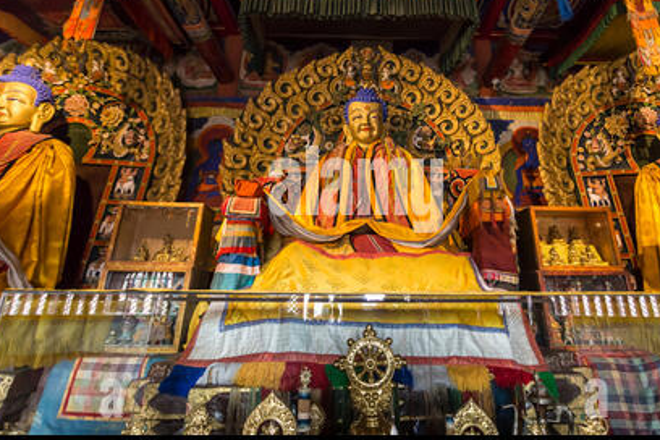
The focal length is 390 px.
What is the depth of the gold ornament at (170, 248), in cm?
339.1
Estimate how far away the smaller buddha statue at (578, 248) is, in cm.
346.3
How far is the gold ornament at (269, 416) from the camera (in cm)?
158.8
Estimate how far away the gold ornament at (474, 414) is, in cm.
162.6
